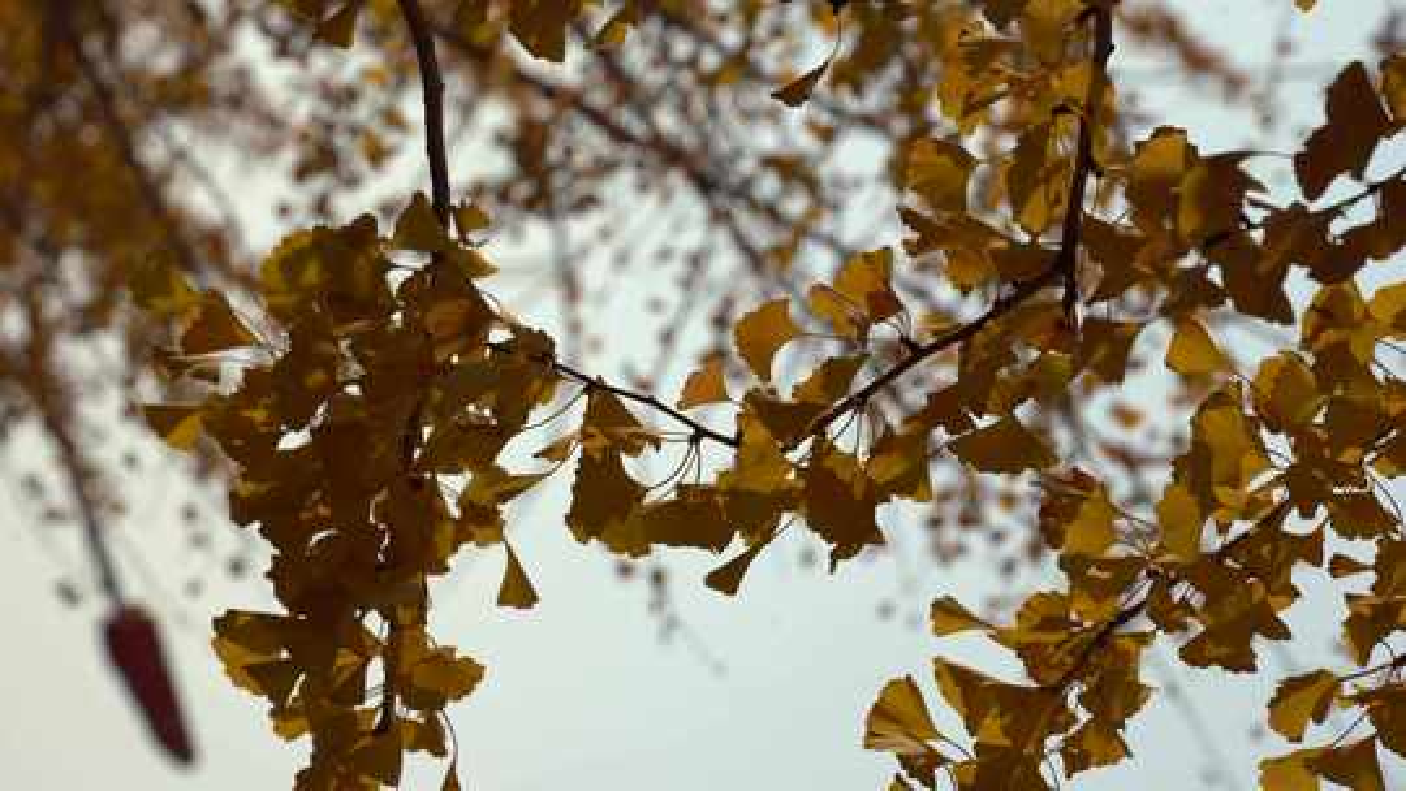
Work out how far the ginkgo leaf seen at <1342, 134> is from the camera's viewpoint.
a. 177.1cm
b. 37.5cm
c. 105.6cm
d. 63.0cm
c
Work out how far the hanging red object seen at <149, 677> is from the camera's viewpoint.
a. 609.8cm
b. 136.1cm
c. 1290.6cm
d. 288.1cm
d
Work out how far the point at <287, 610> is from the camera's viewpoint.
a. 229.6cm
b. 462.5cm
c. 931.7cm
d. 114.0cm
d
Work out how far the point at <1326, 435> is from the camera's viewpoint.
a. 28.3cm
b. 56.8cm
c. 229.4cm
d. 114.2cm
d
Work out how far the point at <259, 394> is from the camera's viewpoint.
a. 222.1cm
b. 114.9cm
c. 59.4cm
b
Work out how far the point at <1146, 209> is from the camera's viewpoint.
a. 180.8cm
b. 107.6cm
b
